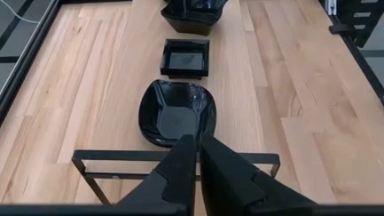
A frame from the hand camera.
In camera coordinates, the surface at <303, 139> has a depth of 19.9 inches.
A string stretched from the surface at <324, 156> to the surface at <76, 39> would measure 23.5 inches.
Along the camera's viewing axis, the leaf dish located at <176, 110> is 12.6 inches out.
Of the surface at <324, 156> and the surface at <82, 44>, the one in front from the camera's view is the surface at <324, 156>.
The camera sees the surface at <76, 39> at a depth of 27.3 inches.
